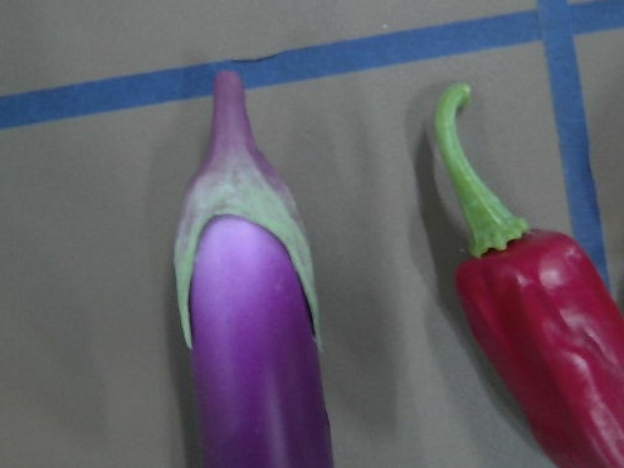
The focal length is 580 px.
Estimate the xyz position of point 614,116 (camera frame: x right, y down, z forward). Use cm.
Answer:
(9.7, -3.8, 18.8)

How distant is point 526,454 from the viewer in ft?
0.640

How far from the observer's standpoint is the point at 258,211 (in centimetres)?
15.9

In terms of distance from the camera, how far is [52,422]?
7.32 inches

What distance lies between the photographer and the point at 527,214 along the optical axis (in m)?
0.189

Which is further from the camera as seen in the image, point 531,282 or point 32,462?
point 32,462

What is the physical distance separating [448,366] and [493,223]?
0.053 meters

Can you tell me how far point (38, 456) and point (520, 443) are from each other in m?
0.156

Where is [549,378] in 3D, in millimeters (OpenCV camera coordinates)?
(62, 38, 157)

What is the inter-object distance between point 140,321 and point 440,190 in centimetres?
10.4

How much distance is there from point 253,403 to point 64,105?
0.356 feet

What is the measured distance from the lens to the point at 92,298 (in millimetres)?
184

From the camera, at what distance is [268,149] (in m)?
0.184

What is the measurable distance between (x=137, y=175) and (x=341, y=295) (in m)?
0.075

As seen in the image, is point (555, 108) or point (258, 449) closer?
point (258, 449)

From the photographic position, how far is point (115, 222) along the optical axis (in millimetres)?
183

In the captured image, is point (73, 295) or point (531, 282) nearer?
point (531, 282)

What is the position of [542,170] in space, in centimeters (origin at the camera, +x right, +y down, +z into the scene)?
(7.4, -2.0, 18.9)

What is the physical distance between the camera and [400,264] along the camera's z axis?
0.188 meters

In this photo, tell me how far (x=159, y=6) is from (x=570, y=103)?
0.134m

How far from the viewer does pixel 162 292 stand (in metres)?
0.185
